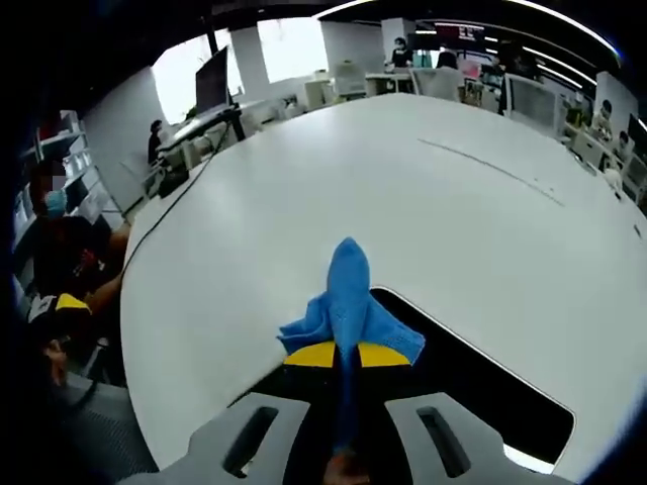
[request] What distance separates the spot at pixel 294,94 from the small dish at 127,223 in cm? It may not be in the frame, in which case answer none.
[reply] none
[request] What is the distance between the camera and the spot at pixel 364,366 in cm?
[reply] 8.0 cm
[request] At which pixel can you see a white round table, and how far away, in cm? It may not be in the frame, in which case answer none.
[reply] 404,192, 23.7 cm
